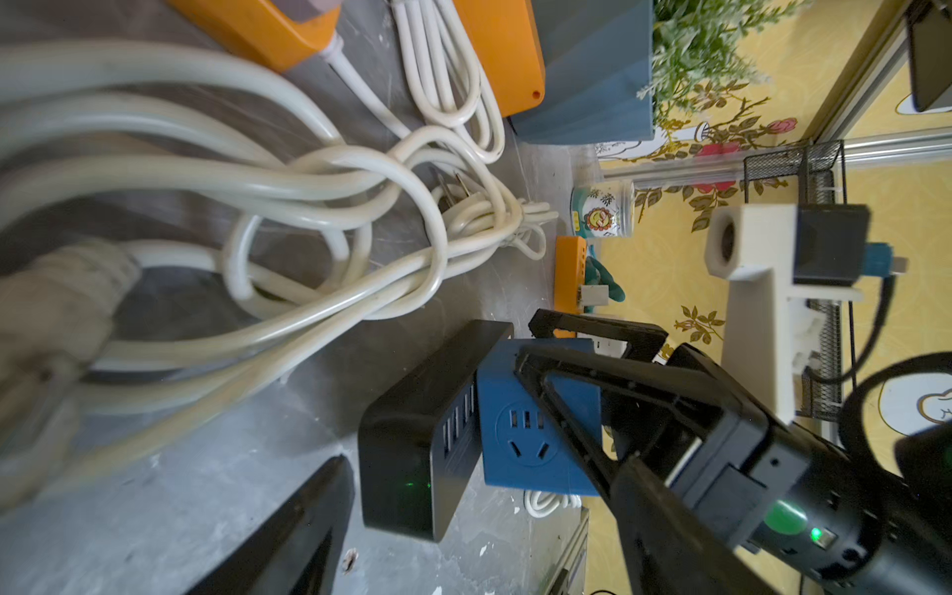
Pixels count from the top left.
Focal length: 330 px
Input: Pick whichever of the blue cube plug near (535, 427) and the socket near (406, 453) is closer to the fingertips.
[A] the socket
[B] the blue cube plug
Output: A
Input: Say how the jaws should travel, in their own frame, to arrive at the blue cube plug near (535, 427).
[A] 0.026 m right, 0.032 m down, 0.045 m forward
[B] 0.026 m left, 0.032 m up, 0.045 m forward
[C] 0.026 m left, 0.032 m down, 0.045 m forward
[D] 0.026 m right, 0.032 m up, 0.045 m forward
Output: A
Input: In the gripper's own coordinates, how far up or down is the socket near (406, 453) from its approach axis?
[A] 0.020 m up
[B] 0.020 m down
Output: B
